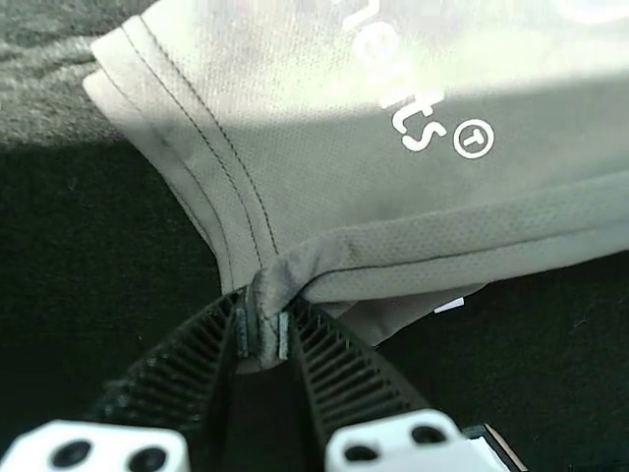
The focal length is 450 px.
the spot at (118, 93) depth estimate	13 cm
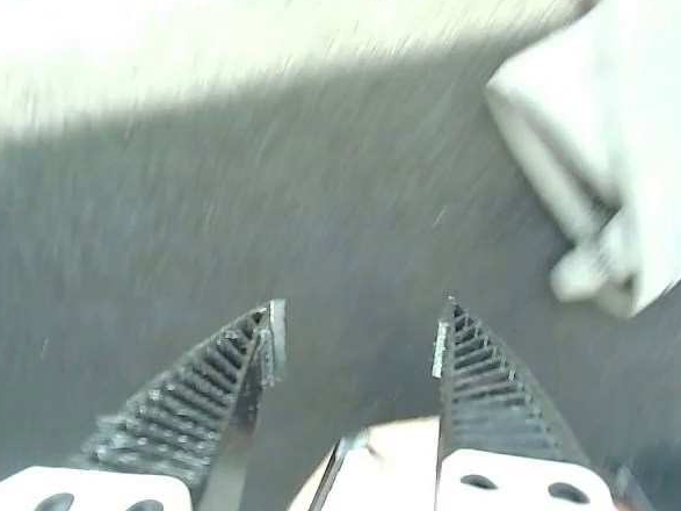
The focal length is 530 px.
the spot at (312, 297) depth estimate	19 cm
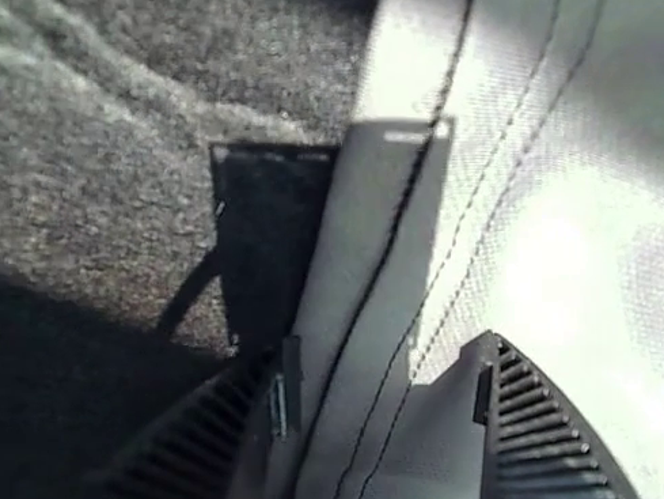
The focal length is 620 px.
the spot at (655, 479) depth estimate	15 cm
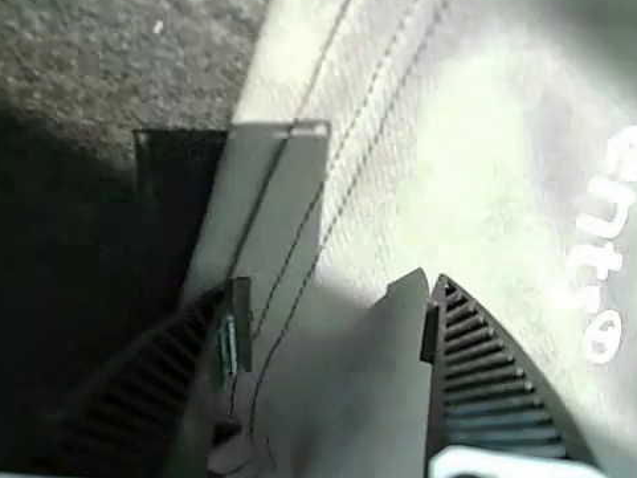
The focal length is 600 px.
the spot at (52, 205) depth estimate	13 cm
